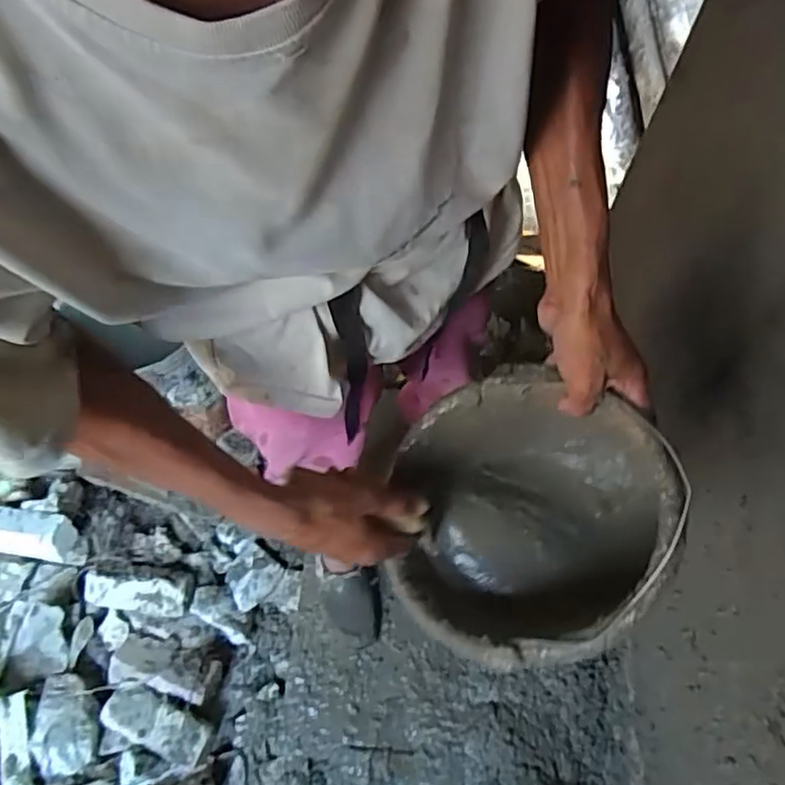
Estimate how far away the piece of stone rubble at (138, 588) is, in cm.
130.7
